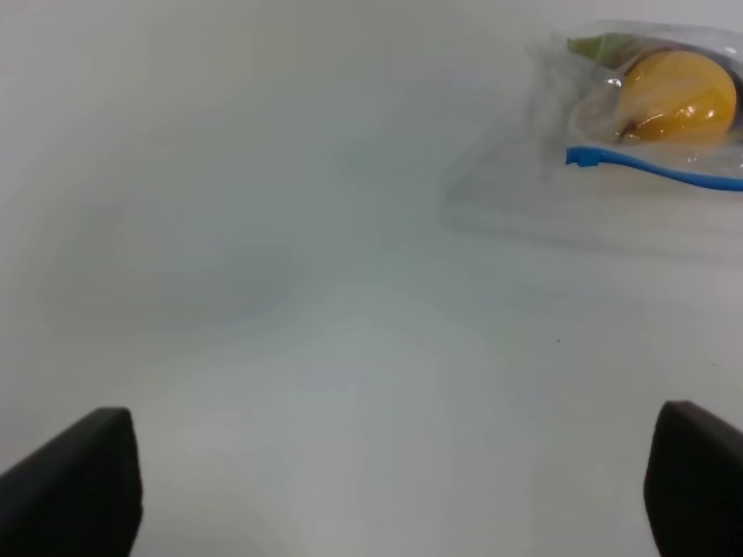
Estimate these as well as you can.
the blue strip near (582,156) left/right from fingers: 14 cm to the right
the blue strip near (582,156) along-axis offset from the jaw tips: 38 cm
